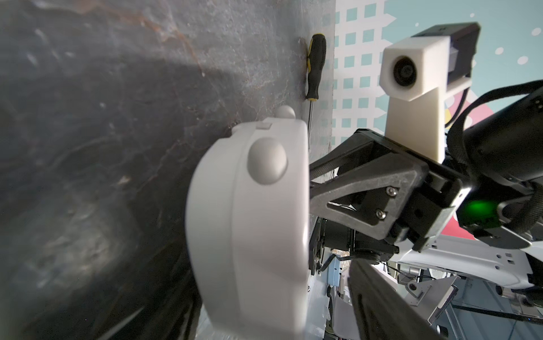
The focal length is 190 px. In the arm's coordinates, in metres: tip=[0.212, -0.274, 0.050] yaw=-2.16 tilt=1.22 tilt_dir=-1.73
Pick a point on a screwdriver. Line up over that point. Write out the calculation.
Screwdriver: pixel (317, 45)
Spot straight below the gripper: (213, 257)
Gap right in the picture ~ 0.184 m
Gap up in the picture ~ 0.188 m
Picture right, in the arm's axes = (cos(yaw), sin(yaw)) = (cos(-2.16), sin(-2.16)) = (-0.556, -0.831)
Picture up, in the arm's axes = (-sin(yaw), cos(yaw)) = (0.831, -0.556)
Move = gap right * picture right + gap up * picture up = 0.184 * (-0.556, -0.831) + 0.188 * (0.831, -0.556) = (0.054, -0.257) m
New position = tip + move = (0.212, -0.274) + (0.054, -0.257) = (0.266, -0.531) m
Length of the move = sqrt(0.054**2 + (-0.257)**2) = 0.263 m
Lined up before moving (within 0.02 m)? 0.263 >= 0.02, so no
